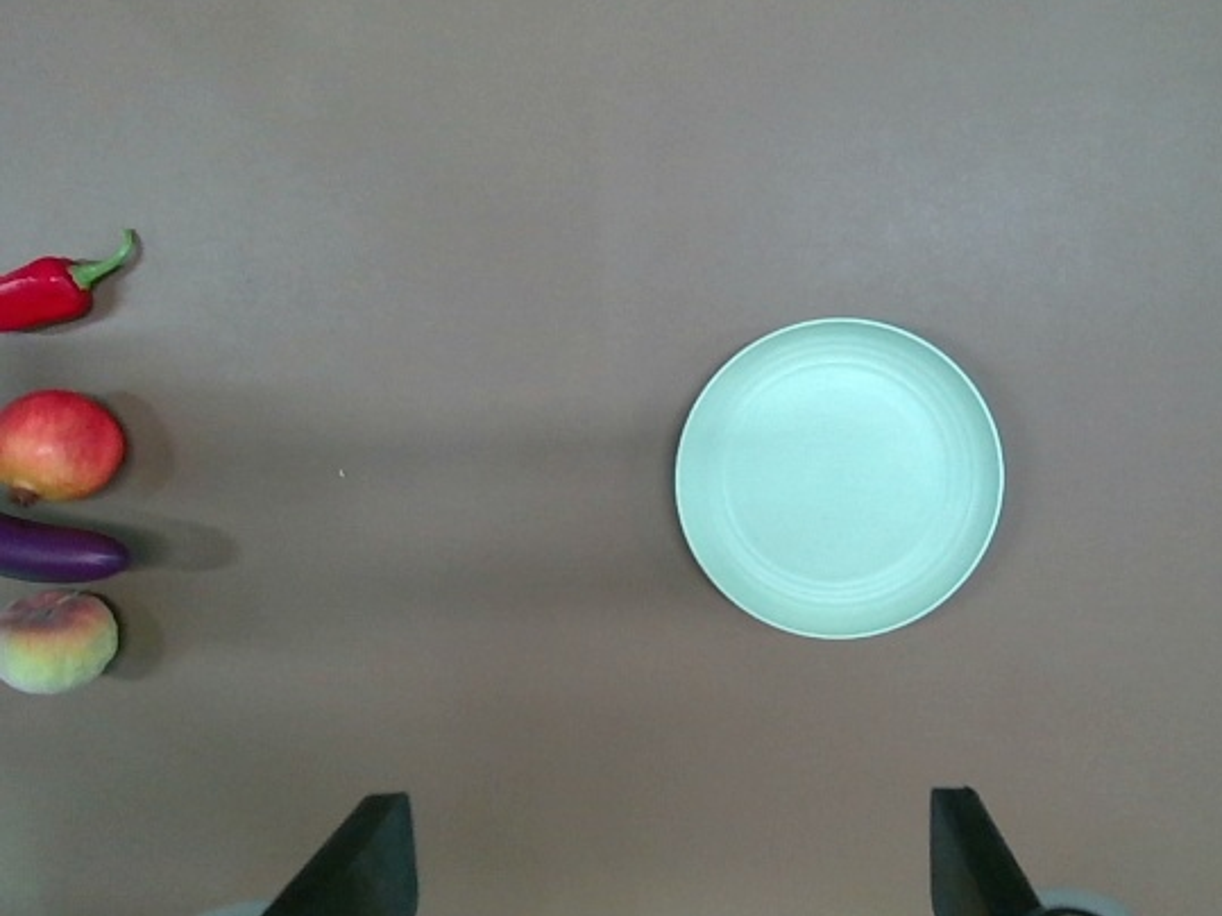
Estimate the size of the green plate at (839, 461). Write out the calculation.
True size: about 22.4 cm
Edge pixels: (724, 593), (954, 364)
Apparent size = sqrt((954 - 724)^2 + (593 - 364)^2) = 325 px
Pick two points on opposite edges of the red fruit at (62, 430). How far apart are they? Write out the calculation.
True size: about 7.8 cm
Edge pixels: (62, 391), (62, 499)
Apparent size = 499 - 391 = 108 px
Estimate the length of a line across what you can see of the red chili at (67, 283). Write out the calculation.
True size: about 4.0 cm
Edge pixels: (59, 257), (78, 315)
Apparent size = sqrt((78 - 59)^2 + (315 - 257)^2) = 61 px
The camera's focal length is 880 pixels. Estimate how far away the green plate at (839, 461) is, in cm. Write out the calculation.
Distance = focal length * true size / apparent size = 880 * 22.4 / 325 = 60.7 cm
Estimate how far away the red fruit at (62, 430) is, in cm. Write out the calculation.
Distance = focal length * true size / apparent size = 880 * 7.8 / 108 = 63.6 cm
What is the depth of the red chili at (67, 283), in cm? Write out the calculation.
Distance = focal length * true size / apparent size = 880 * 4.0 / 61 = 57.7 cm
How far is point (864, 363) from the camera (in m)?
0.601
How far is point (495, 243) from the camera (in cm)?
61.2
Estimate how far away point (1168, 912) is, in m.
0.671
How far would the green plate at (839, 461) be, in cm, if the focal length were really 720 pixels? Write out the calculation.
Distance = focal length * true size / apparent size = 720 * 22.4 / 325 = 49.6 cm
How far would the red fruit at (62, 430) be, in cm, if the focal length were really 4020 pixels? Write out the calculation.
Distance = focal length * true size / apparent size = 4020 * 7.8 / 108 = 290.3 cm
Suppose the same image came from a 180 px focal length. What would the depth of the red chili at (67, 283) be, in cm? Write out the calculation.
Distance = focal length * true size / apparent size = 180 * 4.0 / 61 = 11.8 cm
